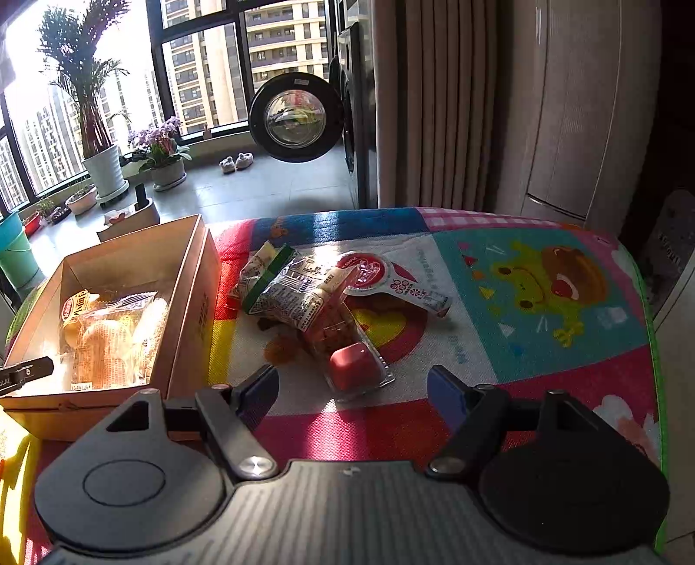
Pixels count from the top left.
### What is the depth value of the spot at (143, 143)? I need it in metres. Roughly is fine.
1.71 metres

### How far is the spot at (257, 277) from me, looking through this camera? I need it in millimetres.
271 millimetres

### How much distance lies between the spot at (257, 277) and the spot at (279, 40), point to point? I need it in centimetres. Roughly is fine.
243 centimetres

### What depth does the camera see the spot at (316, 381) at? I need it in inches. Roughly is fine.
9 inches

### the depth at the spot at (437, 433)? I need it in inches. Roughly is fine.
7 inches

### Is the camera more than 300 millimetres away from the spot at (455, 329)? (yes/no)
no

